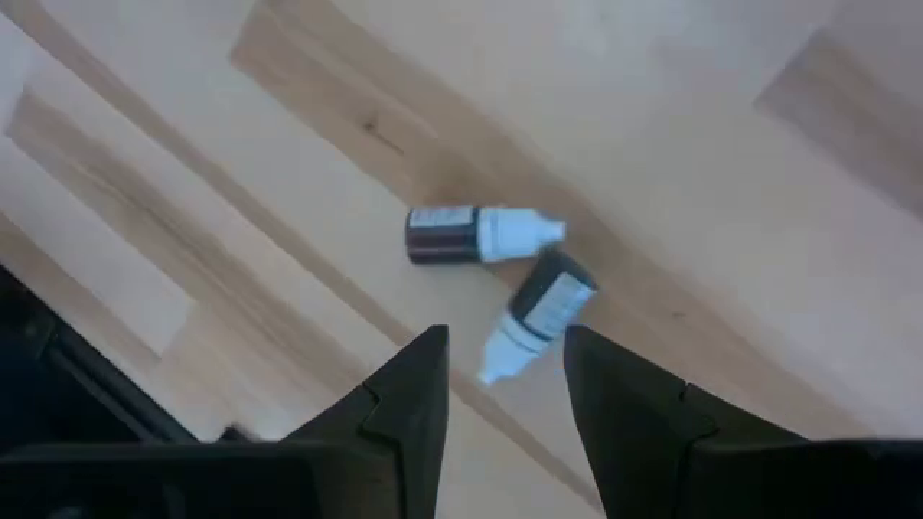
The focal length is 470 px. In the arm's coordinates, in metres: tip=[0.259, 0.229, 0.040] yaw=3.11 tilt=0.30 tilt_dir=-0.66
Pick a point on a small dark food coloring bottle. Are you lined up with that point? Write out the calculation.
Small dark food coloring bottle: pixel (463, 232)
Spot straight below the gripper: (525, 301)
Error right in the image ≈ -0.020 m
Error up in the image ≈ 0.020 m
Image right, in the arm's axes = (cos(yaw), sin(yaw)) = (cos(3.11), sin(3.11)) = (-1.000, 0.032)
Image up, in the arm's axes = (-sin(yaw), cos(yaw)) = (-0.032, -1.000)
Move = error right × image right + error up × image up = -0.020 × (-1.000, 0.032) + 0.020 × (-0.032, -1.000) = (0.019, -0.021) m
Goal = tip + move = (0.259, 0.229) + (0.019, -0.021) = (0.278, 0.208) m
Distance to move = √(0.019² + (-0.021)²) = 0.028 m
Lined up (within 0.02 m)? 0.028 ≥ 0.02, so no
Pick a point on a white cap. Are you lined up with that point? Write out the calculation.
White cap: pixel (517, 231)
Spot straight below the gripper: (525, 301)
Error right in the image ≈ -0.004 m
Error up in the image ≈ 0.021 m
Image right, in the arm's axes = (cos(yaw), sin(yaw)) = (cos(3.11), sin(3.11)) = (-1.000, 0.032)
Image up, in the arm's axes = (-sin(yaw), cos(yaw)) = (-0.032, -1.000)
Move = error right × image right + error up × image up = -0.004 × (-1.000, 0.032) + 0.021 × (-0.032, -1.000) = (0.003, -0.021) m
Goal = tip + move = (0.259, 0.229) + (0.003, -0.021) = (0.262, 0.208) m
Distance to move = √(0.003² + (-0.021)²) = 0.021 m
Lined up (within 0.02 m)? 0.021 ≥ 0.02, so no
